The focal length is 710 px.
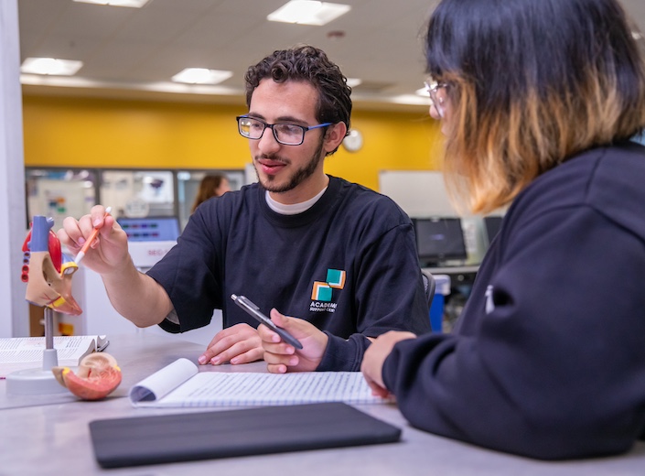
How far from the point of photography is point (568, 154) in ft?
2.70

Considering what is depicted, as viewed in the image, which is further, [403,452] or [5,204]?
[5,204]

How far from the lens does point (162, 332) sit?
2.43 meters

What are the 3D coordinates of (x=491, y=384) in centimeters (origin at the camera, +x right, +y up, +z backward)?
(17, -15, -72)

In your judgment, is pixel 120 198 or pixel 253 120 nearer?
pixel 253 120

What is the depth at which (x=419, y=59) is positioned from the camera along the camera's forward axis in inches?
39.9

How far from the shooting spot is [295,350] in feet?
3.94

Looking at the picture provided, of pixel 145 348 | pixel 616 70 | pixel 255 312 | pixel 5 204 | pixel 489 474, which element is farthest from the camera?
pixel 5 204

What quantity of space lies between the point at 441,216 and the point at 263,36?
2.52m

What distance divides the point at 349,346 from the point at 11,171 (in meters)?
1.37

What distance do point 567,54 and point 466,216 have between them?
0.87ft

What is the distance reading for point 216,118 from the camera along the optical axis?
979 centimetres

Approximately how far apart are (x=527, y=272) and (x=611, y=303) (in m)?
0.08

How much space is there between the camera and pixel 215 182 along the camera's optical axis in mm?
6672

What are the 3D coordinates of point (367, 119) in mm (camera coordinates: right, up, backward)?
(674, 1781, -10719)

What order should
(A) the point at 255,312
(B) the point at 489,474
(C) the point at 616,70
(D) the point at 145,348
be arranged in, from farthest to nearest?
1. (D) the point at 145,348
2. (A) the point at 255,312
3. (C) the point at 616,70
4. (B) the point at 489,474

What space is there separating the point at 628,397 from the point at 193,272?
3.98 ft

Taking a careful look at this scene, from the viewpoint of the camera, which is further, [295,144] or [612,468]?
[295,144]

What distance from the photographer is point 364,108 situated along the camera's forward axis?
10531mm

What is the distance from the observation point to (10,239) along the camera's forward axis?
2.14 m

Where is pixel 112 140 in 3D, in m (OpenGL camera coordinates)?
(-2.71, 1.26, -9.23)

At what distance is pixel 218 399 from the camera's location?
94cm

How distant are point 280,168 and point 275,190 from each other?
0.05 meters
